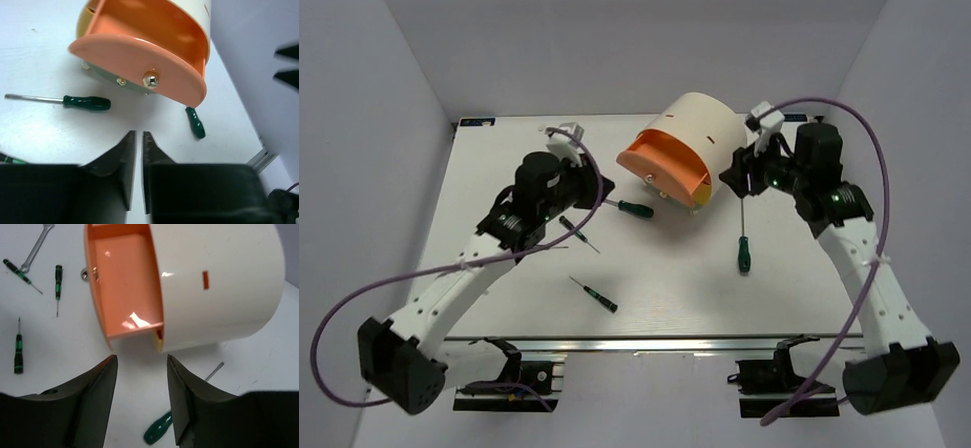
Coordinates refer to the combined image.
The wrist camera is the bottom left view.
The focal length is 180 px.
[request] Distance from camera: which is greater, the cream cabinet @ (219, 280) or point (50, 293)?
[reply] point (50, 293)
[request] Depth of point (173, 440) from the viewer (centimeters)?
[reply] 38.6 centimeters
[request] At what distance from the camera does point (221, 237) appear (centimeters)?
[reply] 22.7 centimeters
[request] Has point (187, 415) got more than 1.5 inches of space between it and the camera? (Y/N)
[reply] Y
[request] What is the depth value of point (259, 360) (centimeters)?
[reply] 43.5 centimeters
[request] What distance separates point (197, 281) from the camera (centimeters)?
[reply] 22.2 centimeters
